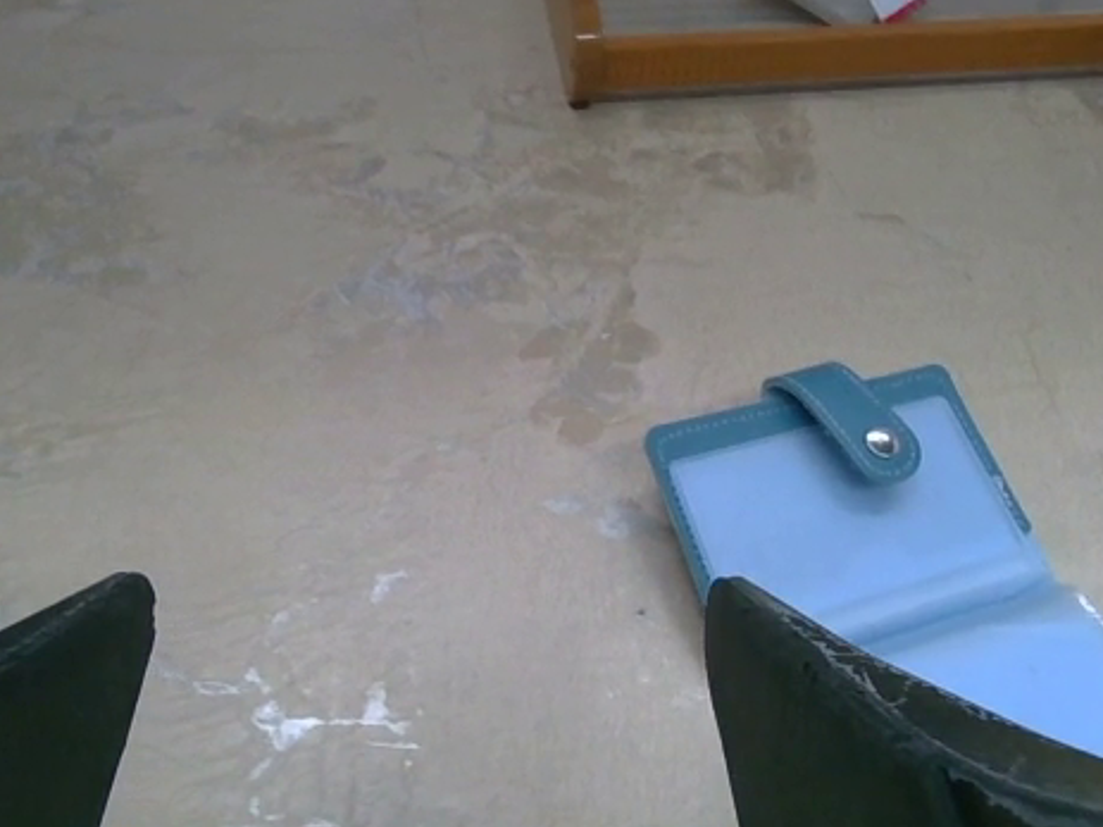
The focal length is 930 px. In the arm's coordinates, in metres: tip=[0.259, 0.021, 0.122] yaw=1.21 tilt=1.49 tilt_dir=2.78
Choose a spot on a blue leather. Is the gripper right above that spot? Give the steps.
Blue leather: at (927, 570)
Going straight down, the gripper lands at: (460, 803)
Error right in the picture: about 0.130 m
Error up in the picture: about 0.057 m
Picture right, in the arm's axes = (cos(yaw), sin(yaw)) = (cos(1.21), sin(1.21)) = (0.353, 0.936)
Picture up, in the arm's axes = (-sin(yaw), cos(yaw)) = (-0.936, 0.353)
Move = error right * picture right + error up * picture up = 0.130 * (0.353, 0.936) + 0.057 * (-0.936, 0.353) = (-0.007, 0.142) m
New position = tip + move = (0.259, 0.021) + (-0.007, 0.142) = (0.252, 0.163) m
Distance to move = sqrt((-0.007)^2 + 0.142^2) = 0.142 m
Lined up (within 0.02 m)? 0.142 >= 0.02, so no
